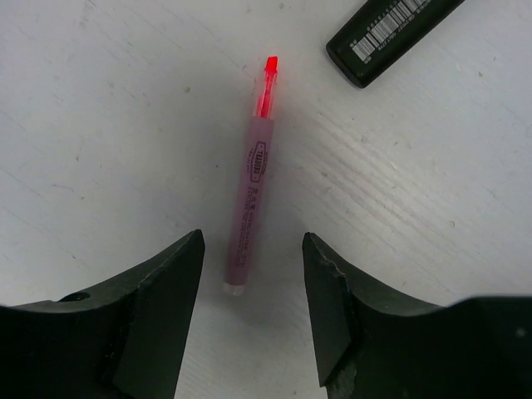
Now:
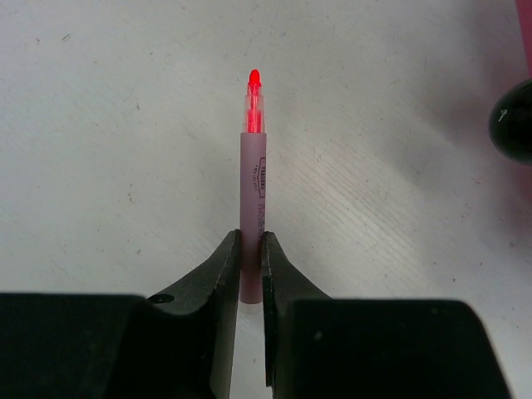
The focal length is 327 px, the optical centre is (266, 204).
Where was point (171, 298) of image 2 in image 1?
on the gripper
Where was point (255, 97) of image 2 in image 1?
moved
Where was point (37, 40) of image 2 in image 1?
out of view
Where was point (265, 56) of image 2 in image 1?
out of view
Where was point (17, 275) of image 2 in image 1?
out of view
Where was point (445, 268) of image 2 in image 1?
out of view
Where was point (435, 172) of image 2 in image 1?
out of view
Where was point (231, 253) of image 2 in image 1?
on the gripper
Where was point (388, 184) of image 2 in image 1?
out of view
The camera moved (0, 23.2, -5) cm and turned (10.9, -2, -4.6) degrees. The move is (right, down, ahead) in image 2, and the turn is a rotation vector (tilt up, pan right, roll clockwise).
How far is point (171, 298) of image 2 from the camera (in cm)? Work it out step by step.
Same point in image 1: it moves with the camera, so can't triangulate
Estimated depth ≈ 7.5 cm
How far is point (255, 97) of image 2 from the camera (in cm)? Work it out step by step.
Same point in image 1: it moved, so can't triangulate
Estimated depth ≈ 13.2 cm
